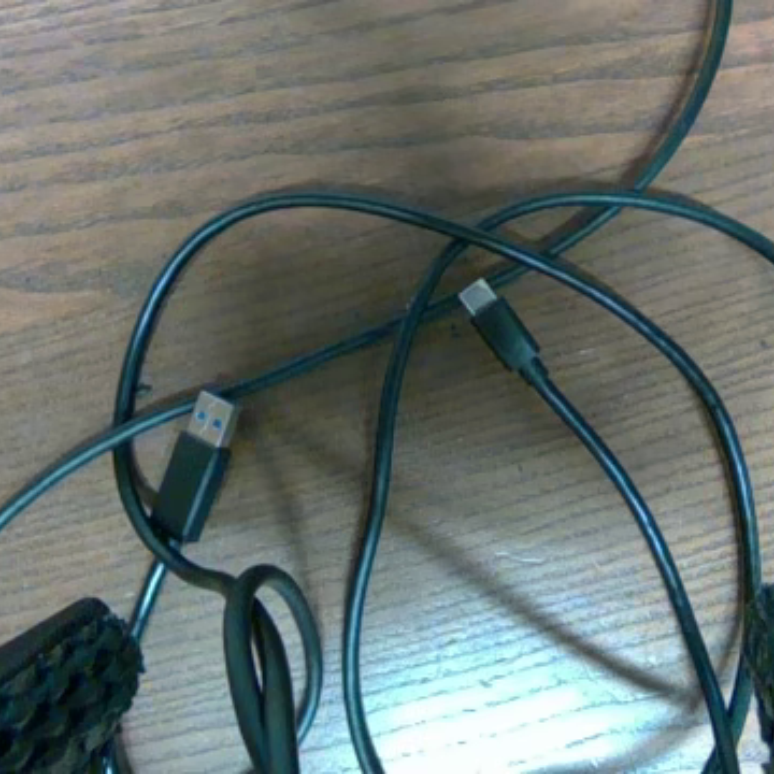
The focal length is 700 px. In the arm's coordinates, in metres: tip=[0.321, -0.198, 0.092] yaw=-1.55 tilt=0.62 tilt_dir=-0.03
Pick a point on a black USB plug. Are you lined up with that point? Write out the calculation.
Black USB plug: at (196, 471)
Where the gripper would land, going straight down: (417, 570)
Error right in the image ≈ -0.058 m
Error up in the image ≈ 0.025 m
Image right, in the arm's axes = (cos(yaw), sin(yaw)) = (cos(-1.55), sin(-1.55)) = (0.021, -1.000)
Image up, in the arm's axes = (-sin(yaw), cos(yaw)) = (1.000, 0.021)
Move = error right · image right + error up · image up = -0.058 · (0.021, -1.000) + 0.025 · (1.000, 0.021) = (0.024, 0.059) m
New position = tip + move = (0.321, -0.198) + (0.024, 0.059) = (0.345, -0.139) m
Length of the move = √(0.024² + 0.059²) = 0.064 m
Lined up (within 0.02 m)? 0.064 ≥ 0.02, so no
